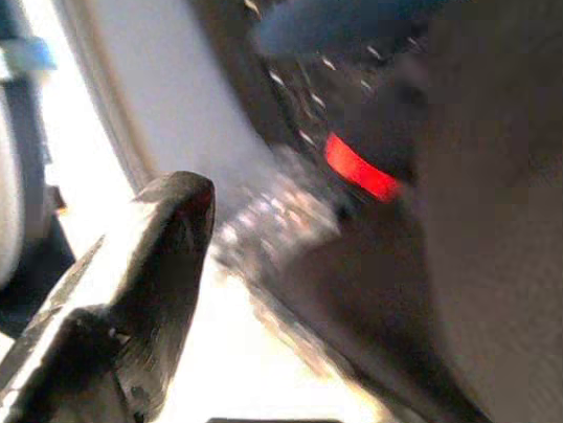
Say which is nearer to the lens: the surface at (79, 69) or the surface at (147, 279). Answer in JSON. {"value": "surface at (147, 279)"}
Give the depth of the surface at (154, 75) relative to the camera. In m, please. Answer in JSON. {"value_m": 0.236}
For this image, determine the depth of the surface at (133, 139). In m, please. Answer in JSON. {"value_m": 0.226}
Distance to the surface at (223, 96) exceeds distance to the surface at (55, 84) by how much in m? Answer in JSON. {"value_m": 0.052}
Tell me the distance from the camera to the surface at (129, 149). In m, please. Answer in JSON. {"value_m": 0.224}
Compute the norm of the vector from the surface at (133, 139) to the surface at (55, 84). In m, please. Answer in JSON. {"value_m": 0.044}
